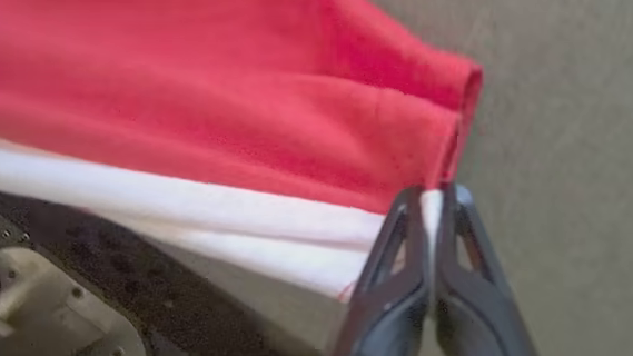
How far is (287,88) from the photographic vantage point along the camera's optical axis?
0.190 m

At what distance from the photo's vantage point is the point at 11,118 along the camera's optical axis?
201 mm

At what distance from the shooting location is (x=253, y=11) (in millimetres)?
205

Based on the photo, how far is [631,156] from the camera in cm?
19.0

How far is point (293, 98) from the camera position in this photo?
187 millimetres

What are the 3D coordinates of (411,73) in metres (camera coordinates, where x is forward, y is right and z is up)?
(0.178, 0.031, 0.034)

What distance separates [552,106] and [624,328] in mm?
93

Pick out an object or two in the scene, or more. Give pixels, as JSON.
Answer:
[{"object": "striped leg hem", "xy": [433, 204]}]

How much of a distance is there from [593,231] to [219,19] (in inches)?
6.39

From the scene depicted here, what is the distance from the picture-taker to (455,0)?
0.209 m

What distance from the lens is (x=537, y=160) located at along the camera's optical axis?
204 millimetres

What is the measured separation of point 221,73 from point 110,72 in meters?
0.036

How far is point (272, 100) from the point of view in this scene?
0.613ft

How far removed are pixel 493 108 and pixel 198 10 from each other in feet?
0.383

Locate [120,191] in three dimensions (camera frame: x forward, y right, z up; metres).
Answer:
(0.189, -0.061, -0.004)
